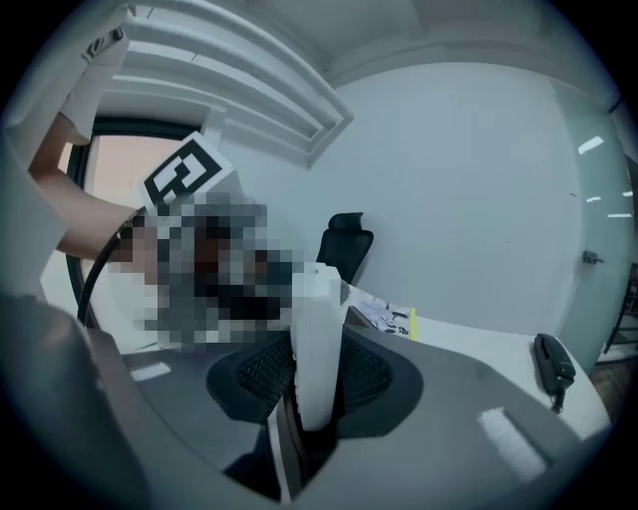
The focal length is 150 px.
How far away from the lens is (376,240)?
107.6 centimetres

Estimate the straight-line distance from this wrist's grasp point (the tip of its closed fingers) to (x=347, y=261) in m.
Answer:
1.002

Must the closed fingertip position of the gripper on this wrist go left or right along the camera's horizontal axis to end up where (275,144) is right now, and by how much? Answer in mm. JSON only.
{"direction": "left", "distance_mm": 367}

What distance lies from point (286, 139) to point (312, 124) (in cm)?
32.6

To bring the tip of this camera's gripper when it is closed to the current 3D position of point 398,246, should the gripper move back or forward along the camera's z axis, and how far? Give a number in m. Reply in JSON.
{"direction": "forward", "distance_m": 0.875}

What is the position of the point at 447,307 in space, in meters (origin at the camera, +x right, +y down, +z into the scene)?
(0.865, 0.366, 0.791)

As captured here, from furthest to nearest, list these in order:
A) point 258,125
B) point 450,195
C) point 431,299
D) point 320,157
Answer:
point 320,157, point 258,125, point 431,299, point 450,195

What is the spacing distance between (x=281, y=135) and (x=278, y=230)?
0.893 meters

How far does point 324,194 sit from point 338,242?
0.490 m

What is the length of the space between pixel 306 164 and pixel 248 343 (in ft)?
5.450

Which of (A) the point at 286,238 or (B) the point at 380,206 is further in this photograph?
(A) the point at 286,238

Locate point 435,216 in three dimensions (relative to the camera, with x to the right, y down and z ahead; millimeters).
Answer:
(754, -232, 810)

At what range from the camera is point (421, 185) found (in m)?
0.840

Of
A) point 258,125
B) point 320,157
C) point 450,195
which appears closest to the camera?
point 450,195

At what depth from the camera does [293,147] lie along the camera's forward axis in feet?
4.199

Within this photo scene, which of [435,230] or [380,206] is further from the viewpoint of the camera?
[380,206]

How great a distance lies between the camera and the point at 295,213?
1.426m

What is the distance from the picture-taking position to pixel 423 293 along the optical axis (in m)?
0.890

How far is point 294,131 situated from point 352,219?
1081mm

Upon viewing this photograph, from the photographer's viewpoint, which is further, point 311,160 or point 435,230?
point 311,160

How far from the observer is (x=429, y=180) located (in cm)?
80.2

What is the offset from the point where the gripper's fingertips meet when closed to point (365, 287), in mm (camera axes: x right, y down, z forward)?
(388, 227, 1055)

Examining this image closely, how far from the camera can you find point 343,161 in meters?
1.184

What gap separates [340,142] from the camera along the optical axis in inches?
46.52

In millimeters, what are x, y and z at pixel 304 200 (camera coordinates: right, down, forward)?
(-136, -530, 1480)

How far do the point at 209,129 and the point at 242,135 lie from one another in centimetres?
30.0

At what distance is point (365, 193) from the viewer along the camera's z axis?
43.18 inches
